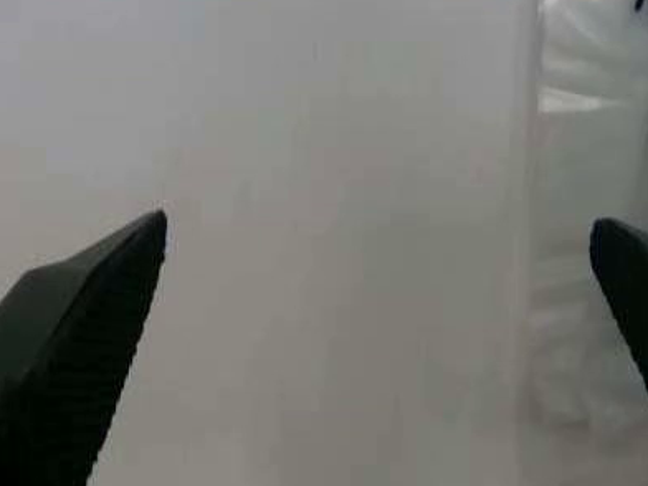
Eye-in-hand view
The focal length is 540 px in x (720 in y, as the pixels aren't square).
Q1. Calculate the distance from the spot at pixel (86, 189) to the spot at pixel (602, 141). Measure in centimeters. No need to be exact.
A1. 43 centimeters.

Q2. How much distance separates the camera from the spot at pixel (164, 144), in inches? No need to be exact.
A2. 18 inches.

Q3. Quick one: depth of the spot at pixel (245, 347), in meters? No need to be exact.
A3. 0.49 meters.

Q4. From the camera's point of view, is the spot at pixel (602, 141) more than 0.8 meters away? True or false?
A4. False.

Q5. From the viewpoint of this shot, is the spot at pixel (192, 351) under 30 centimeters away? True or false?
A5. False.

